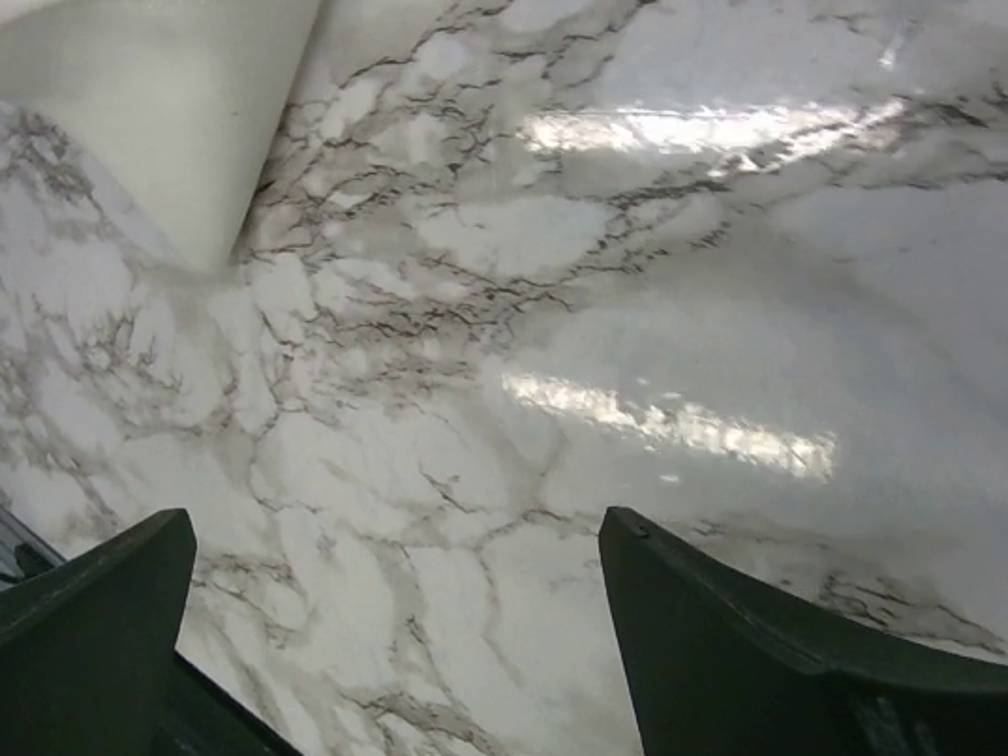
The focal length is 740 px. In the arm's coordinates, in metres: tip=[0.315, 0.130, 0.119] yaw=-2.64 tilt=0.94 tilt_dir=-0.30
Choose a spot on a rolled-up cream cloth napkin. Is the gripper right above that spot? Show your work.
Rolled-up cream cloth napkin: pixel (166, 72)
Spot straight below the gripper: (639, 427)
Offset right in the picture ≈ -0.167 m
Offset up in the picture ≈ 0.117 m
Picture right, in the arm's axes = (cos(yaw), sin(yaw)) = (cos(-2.64), sin(-2.64)) = (-0.877, -0.481)
Picture up, in the arm's axes = (-sin(yaw), cos(yaw)) = (0.481, -0.877)
Move = offset right × picture right + offset up × picture up = -0.167 × (-0.877, -0.481) + 0.117 × (0.481, -0.877) = (0.203, -0.022) m
New position = tip + move = (0.315, 0.130) + (0.203, -0.022) = (0.518, 0.108) m
Length of the move = √(0.203² + (-0.022)²) = 0.204 m
Lined up (within 0.02 m)? 0.204 ≥ 0.02, so no
